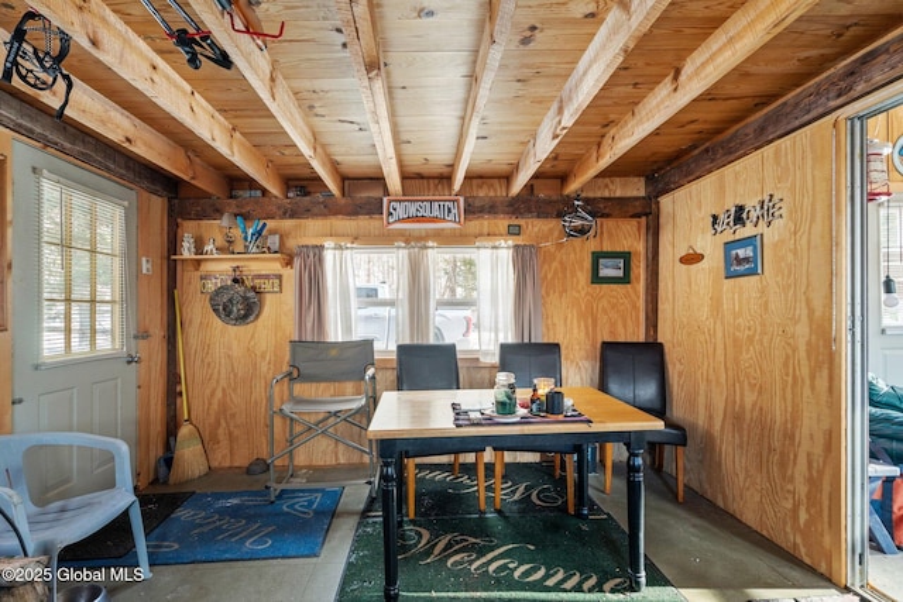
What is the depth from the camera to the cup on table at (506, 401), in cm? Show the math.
Opposite edges: (505, 386), (505, 415)
Physical size across the line of sight ~ 13.7 cm
Size in the image = 415 - 386 = 29 px
Focal length ~ 430 px
Distance from the camera = focal length * physical size / size in the image = 430 * 13.7 / 29 = 203.1 cm
